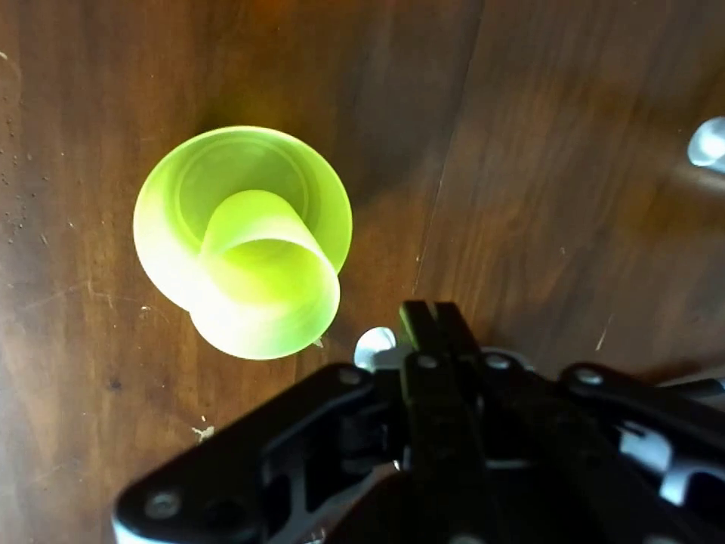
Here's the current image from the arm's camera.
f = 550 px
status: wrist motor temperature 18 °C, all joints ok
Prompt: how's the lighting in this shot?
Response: it's uneven, with some bright washed-out spots and the gripper left very dark.

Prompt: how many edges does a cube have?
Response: twelve edges

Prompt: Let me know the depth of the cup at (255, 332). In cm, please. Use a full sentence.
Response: The range from the camera to the cup at (255, 332) is 31.4 centimetres.

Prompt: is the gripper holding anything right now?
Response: no, it doesn't look like there's anything held between its fingers.

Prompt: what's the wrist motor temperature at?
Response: 18 °C

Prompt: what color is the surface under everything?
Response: it's a dark reddish brown with a wood grain.

